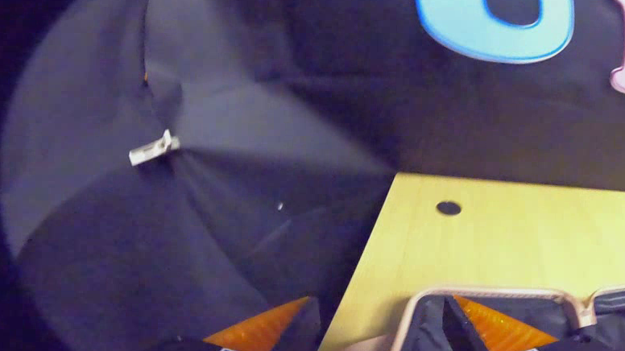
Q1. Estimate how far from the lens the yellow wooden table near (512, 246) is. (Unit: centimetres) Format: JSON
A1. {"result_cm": 32.5}

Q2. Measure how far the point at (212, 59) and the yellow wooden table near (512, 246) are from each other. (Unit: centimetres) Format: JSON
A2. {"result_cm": 66.9}

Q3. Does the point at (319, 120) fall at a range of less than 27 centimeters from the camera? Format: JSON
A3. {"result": false}

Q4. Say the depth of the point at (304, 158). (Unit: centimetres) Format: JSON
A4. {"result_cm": 55.0}

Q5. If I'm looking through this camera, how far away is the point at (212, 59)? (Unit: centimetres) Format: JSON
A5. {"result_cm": 42.0}

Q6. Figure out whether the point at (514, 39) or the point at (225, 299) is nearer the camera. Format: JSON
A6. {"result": "point at (514, 39)"}

